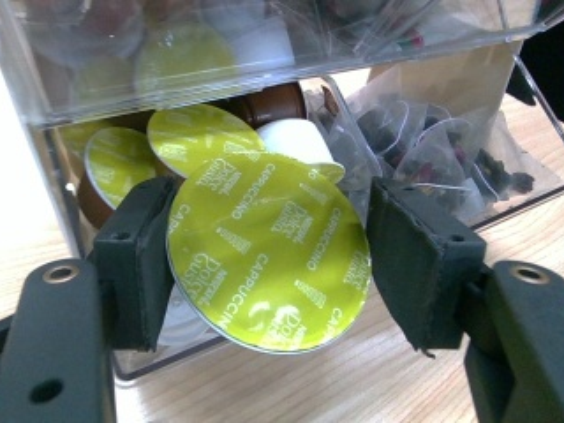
Operator: Hey, how wide's the green-lidded coffee capsule seen at [268, 252]?
A: 10 mm B: 45 mm C: 21 mm D: 98 mm
Robot: B
Operator: Looking at this photo, what's the depth of the green-lidded coffee capsule seen at [268, 252]?
A: 160 mm B: 82 mm
Robot: B
